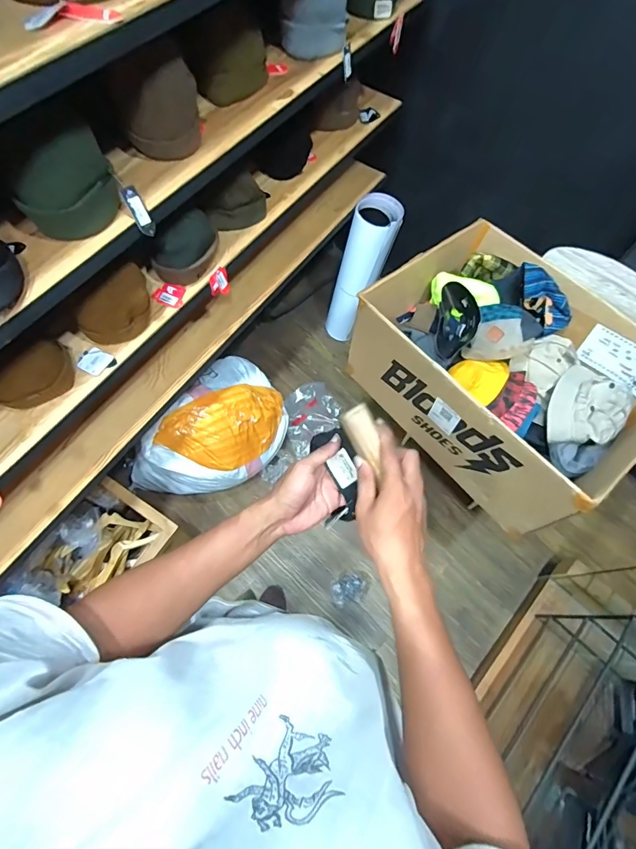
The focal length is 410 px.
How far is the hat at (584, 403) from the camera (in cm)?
104.3
